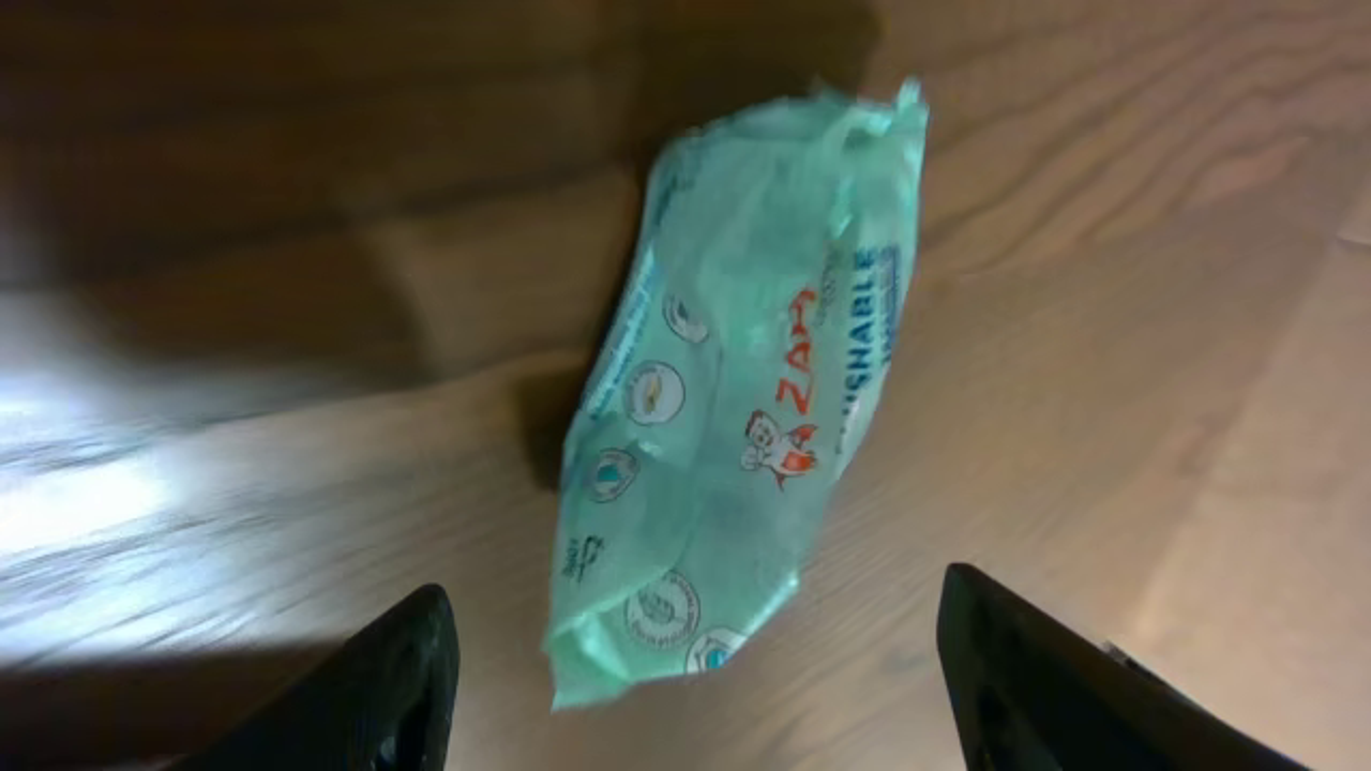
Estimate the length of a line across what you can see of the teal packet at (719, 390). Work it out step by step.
Real size ≈ 5.2 cm
Edges: (602, 353), (861, 436)
Size in the image = √((861 − 602)² + (436 − 353)²) = 272 px
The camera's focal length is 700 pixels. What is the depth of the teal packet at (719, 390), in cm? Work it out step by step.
Distance from the camera = focal length × real size ÷ size in the image = 700 × 5.2 ÷ 272 = 13.4 cm
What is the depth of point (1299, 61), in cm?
28.4
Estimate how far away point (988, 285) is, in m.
0.22
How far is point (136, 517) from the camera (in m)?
0.10
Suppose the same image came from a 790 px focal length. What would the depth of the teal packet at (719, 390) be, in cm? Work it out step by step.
Distance from the camera = focal length × real size ÷ size in the image = 790 × 5.2 ÷ 272 = 15.1 cm
